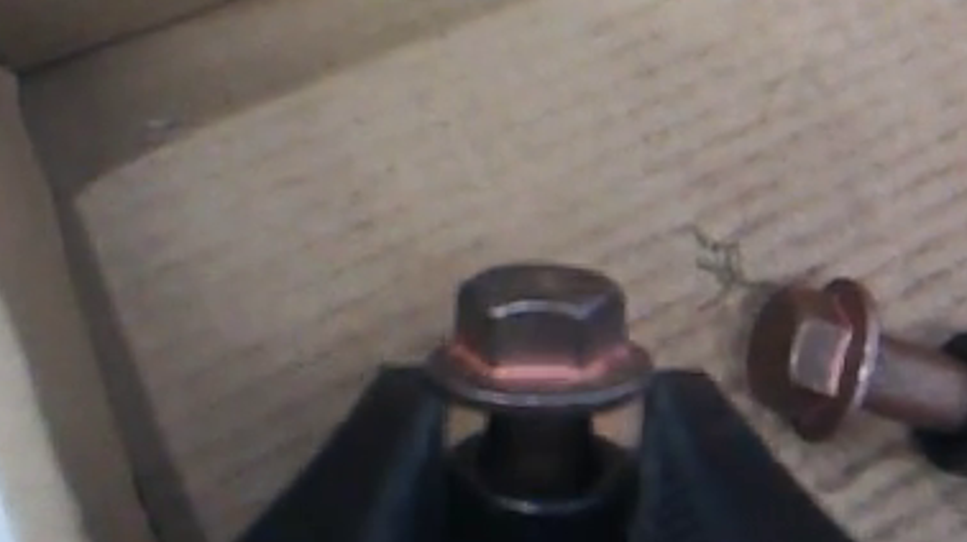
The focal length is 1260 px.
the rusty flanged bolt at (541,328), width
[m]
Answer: 0.016 metres.
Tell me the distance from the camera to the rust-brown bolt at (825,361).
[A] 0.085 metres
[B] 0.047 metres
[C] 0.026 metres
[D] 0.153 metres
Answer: [D]
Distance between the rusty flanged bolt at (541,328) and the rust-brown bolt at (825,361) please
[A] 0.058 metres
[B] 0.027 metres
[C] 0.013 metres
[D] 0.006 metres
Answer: [A]
